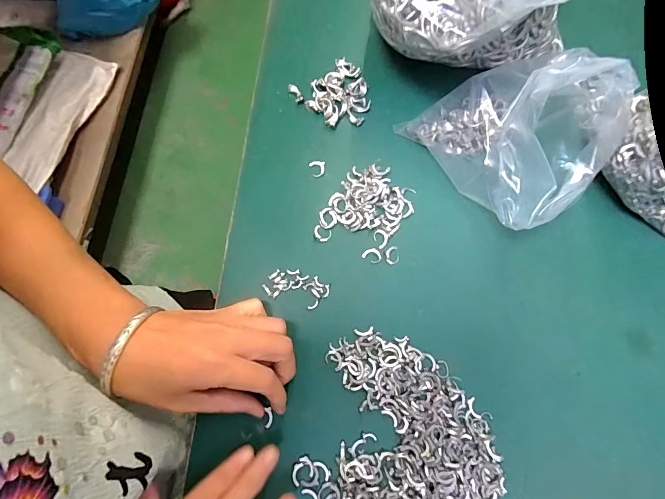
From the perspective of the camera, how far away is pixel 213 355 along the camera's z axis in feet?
0.752

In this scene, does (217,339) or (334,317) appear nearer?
(217,339)

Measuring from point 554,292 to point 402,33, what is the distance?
0.719 ft

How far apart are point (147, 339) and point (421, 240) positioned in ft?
0.673

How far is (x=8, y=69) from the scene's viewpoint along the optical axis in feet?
2.919

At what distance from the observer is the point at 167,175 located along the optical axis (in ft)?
3.767

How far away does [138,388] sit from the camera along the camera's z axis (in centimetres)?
23.0

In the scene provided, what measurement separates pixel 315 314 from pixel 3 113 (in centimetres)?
97.9

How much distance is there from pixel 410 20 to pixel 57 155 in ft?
3.104

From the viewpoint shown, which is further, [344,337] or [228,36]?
[228,36]

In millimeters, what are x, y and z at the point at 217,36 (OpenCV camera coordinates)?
(-380, -701, 1272)

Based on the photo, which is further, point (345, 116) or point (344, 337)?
point (345, 116)

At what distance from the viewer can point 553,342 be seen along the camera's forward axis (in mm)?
281

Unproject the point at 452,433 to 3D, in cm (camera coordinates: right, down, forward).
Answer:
(8.2, 12.6, 26.3)

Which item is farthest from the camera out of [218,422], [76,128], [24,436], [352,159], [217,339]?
[76,128]

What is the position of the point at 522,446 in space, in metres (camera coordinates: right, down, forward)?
(0.130, 0.135, 0.264)

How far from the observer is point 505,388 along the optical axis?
0.274 m

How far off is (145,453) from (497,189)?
0.276 meters

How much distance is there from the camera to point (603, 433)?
262 mm

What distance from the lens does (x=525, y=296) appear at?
0.291 metres

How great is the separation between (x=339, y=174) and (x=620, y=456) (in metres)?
0.281

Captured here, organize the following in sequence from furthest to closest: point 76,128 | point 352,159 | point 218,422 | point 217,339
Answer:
point 76,128 > point 352,159 > point 218,422 > point 217,339

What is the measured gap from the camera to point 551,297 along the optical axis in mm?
290
